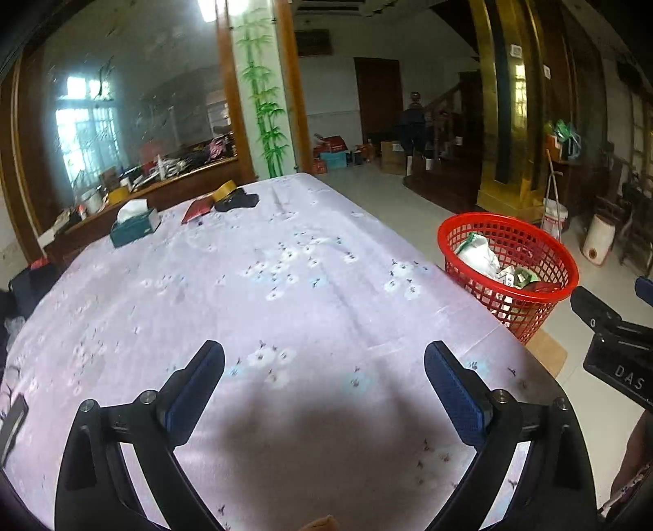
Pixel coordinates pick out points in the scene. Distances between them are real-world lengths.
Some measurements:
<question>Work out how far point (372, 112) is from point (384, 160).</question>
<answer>Roughly 1.49 m.</answer>
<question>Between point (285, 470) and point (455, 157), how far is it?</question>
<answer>My estimate is 3.39 m.</answer>
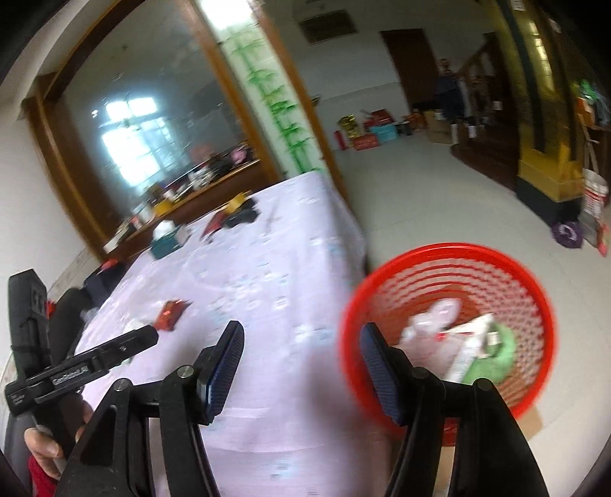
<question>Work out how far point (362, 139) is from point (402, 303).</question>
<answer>Roughly 3.99 m.</answer>
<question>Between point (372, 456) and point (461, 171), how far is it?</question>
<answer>My estimate is 2.60 m.</answer>
